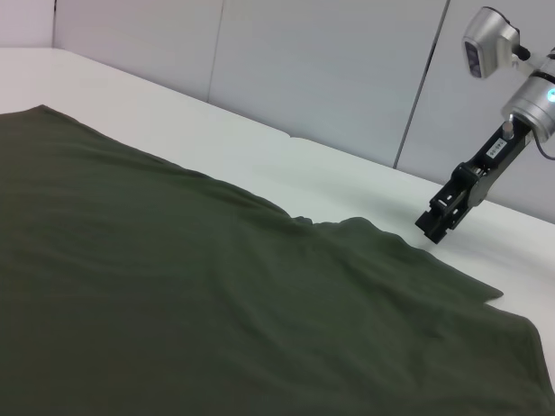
- Who's closer to the camera, the pale grey wall seen at (335, 73) or the spot at pixel (442, 375)?
[a] the spot at pixel (442, 375)
[b] the pale grey wall seen at (335, 73)
- [a] the spot at pixel (442, 375)
- The spot at pixel (22, 302) closer than 200 mm to the lens?
[a] Yes
[b] No
- [b] No
- between the spot at pixel (18, 127) and the spot at pixel (300, 48) which is further from camera
[a] the spot at pixel (300, 48)
[b] the spot at pixel (18, 127)
- [a] the spot at pixel (300, 48)
